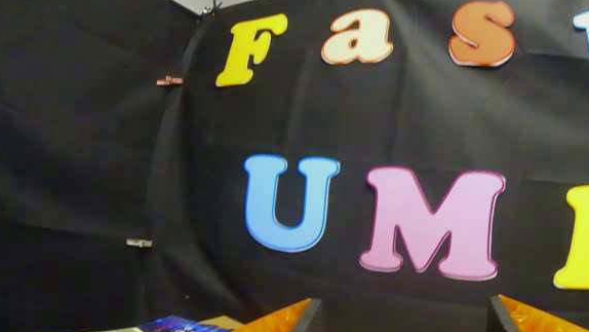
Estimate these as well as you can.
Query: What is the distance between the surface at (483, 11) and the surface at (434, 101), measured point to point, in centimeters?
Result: 33.1 cm
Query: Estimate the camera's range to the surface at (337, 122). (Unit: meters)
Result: 0.931 m
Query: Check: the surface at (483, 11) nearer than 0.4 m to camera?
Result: no
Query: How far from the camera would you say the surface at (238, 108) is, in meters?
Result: 1.166 m
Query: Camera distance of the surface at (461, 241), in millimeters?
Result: 710 mm
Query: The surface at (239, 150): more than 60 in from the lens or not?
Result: no
